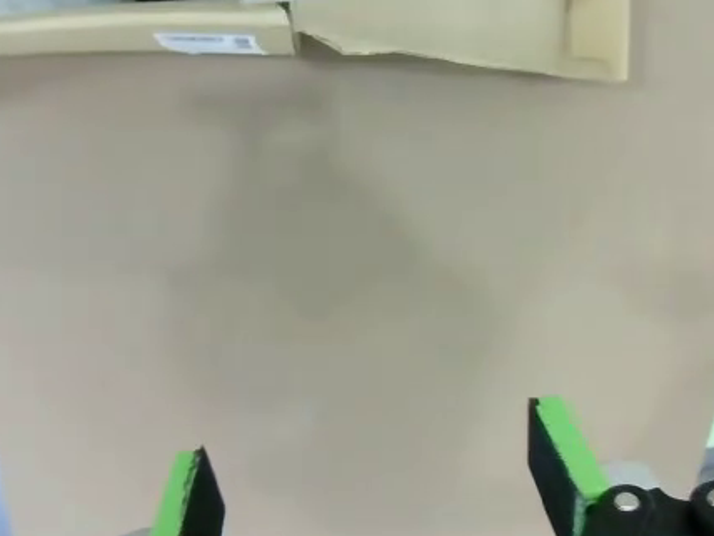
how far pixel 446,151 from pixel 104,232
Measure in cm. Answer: 23.2cm
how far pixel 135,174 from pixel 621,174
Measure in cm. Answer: 33.1cm
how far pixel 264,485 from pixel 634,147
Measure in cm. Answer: 36.7cm
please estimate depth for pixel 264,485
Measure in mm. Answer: 432mm
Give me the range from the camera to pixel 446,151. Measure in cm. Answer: 38.3cm
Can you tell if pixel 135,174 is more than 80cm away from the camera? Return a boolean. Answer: false
